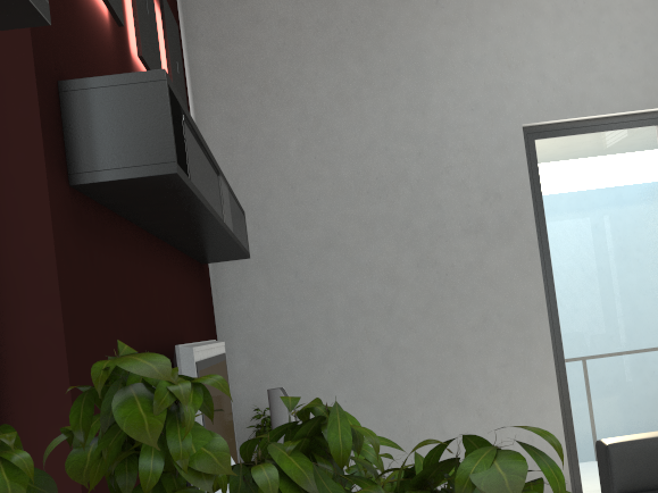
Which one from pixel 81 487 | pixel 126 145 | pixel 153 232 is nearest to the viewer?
pixel 81 487

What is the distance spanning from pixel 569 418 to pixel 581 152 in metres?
1.85

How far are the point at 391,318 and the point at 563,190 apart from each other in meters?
1.51

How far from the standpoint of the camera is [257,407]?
6.76m

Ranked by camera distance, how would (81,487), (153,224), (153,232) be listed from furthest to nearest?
(153,232) > (153,224) > (81,487)

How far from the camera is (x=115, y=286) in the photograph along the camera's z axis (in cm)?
335

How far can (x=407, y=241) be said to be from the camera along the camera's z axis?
22.6ft

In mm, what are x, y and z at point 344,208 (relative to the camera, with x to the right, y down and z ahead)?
(109, -259, 6885)

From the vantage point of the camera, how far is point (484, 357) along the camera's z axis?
6822 millimetres

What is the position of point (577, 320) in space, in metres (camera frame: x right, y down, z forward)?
(1.73, 0.52, 6.96)

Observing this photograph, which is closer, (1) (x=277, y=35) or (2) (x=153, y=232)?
(2) (x=153, y=232)

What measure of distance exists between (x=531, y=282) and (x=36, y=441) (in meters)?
4.82

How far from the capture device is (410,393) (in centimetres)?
679

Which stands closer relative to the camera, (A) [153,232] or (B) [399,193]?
(A) [153,232]

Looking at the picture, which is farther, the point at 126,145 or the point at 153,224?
the point at 153,224

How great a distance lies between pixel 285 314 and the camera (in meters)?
6.82

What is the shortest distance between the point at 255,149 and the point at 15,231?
14.3ft

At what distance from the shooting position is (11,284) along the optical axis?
2.58 metres

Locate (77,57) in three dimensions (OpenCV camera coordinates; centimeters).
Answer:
(-79, -60, 321)

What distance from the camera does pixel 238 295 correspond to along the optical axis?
6.82 metres

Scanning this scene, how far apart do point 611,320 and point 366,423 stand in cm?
185

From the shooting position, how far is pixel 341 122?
6931 mm

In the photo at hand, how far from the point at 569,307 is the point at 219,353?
3.14 metres
